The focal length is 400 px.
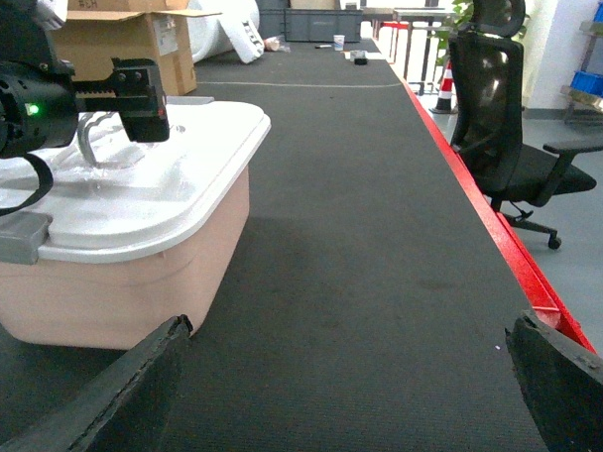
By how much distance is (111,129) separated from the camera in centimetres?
43.0

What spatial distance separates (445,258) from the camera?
0.506 m

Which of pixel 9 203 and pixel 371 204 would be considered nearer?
pixel 9 203

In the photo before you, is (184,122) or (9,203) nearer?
(9,203)

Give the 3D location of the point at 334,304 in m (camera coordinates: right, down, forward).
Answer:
(0.036, 0.086, 0.427)

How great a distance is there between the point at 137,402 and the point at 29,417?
32.7cm

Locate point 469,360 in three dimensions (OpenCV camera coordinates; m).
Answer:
(0.156, 0.125, 0.360)

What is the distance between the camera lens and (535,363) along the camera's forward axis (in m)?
0.086

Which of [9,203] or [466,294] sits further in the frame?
[466,294]

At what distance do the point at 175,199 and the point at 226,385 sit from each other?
0.168 metres

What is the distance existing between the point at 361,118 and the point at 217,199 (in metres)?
0.841

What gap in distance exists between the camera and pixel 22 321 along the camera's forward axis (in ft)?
1.132

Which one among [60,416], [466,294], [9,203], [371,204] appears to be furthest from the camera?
[371,204]

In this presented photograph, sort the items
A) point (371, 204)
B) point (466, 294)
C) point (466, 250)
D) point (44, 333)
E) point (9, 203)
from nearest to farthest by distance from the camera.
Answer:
point (9, 203) < point (44, 333) < point (466, 294) < point (466, 250) < point (371, 204)

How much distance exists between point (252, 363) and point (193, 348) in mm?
60

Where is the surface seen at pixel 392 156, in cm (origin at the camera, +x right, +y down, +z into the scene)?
(19.2, -14.8, 84.4)

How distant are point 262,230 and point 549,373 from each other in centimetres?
49.7

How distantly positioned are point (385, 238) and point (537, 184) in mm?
1359

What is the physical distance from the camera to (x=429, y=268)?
0.486 m

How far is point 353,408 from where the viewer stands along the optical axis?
32.2 centimetres

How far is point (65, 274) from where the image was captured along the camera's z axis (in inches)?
11.85

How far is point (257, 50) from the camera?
1.985m

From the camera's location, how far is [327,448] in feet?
0.970
